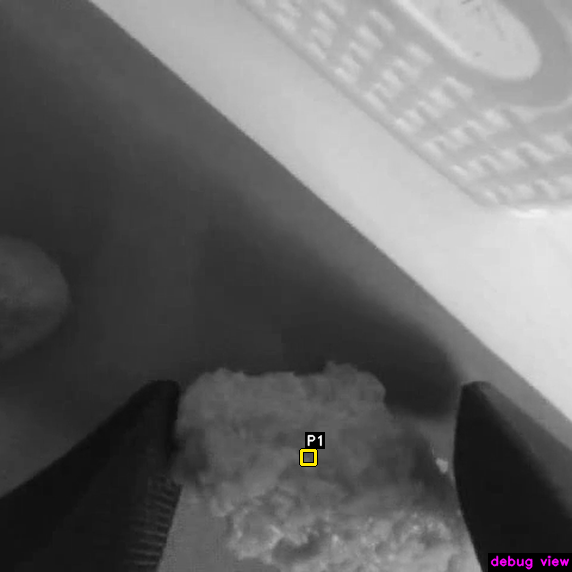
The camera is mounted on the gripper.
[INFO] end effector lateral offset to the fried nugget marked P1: left: 0.3 cm
